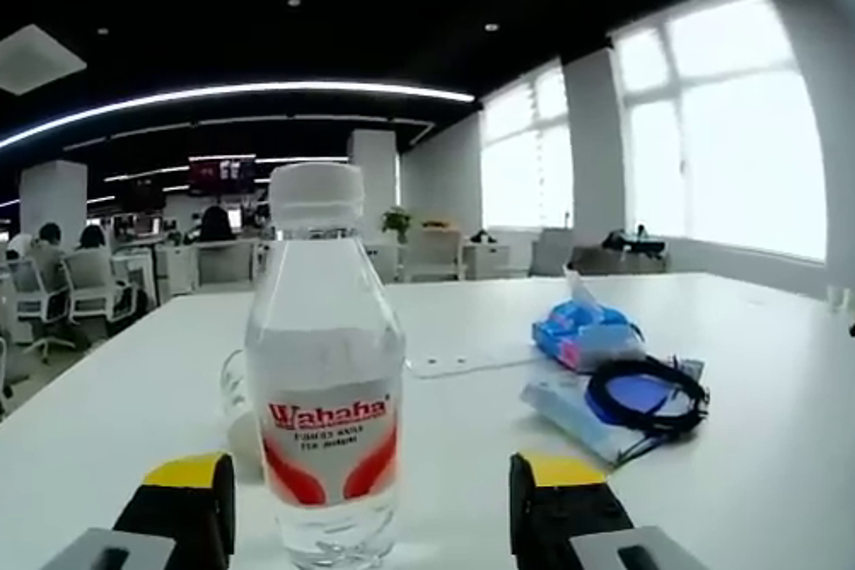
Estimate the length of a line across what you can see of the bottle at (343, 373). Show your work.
Actual span ≈ 5.0 cm
Edges: (248, 373), (401, 373)
Span in the image = 401 - 248 = 153 px
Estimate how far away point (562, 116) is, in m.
3.140
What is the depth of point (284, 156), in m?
5.368
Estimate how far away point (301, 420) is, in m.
0.103
